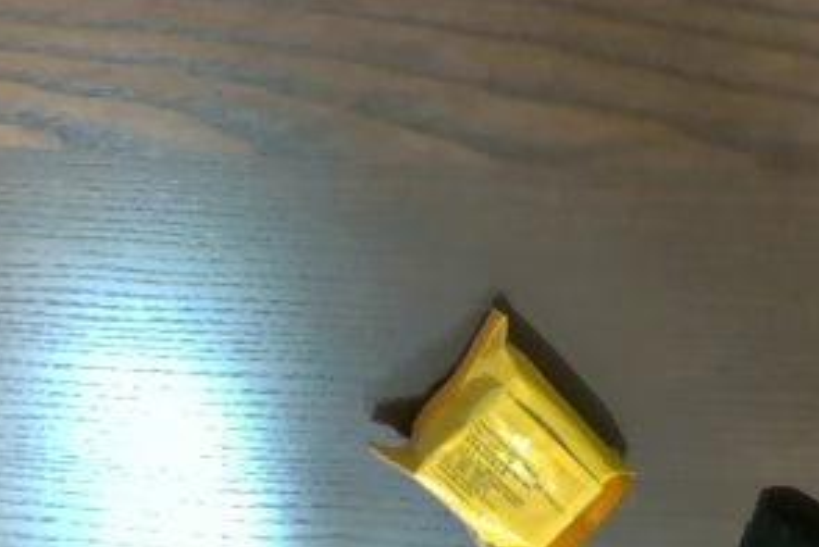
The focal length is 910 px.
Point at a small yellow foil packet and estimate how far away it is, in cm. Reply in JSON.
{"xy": [506, 453], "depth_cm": 27.5}
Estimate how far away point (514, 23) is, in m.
0.274
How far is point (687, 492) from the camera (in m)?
0.312
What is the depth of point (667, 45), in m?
0.277
